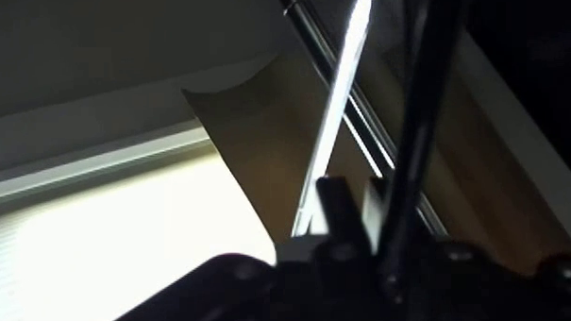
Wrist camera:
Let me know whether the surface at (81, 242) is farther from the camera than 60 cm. yes
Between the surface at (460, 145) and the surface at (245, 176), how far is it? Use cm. 48.6 cm
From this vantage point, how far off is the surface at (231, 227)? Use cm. 140.8 cm
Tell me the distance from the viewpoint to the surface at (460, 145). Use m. 1.537 m
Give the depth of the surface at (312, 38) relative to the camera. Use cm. 58.6 cm
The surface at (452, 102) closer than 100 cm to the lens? no
